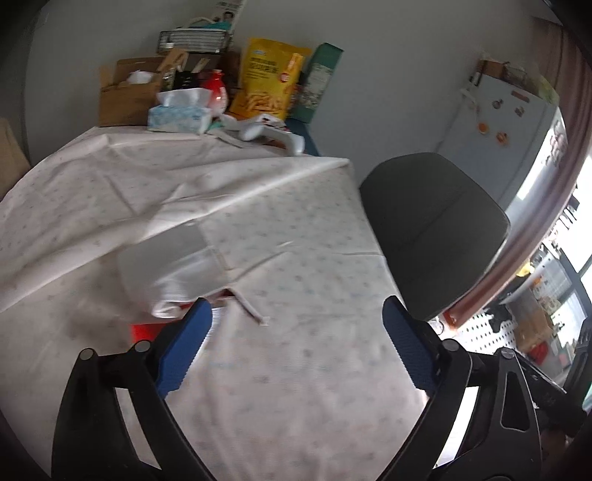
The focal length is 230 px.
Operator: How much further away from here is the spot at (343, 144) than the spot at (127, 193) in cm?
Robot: 73.2
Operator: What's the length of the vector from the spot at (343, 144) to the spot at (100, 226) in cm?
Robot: 99.5
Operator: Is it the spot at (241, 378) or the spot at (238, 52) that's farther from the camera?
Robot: spot at (238, 52)
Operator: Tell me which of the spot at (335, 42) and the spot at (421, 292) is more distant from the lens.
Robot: spot at (335, 42)
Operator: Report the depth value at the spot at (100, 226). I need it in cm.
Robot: 19.4
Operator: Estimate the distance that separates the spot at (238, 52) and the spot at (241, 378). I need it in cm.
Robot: 96.6
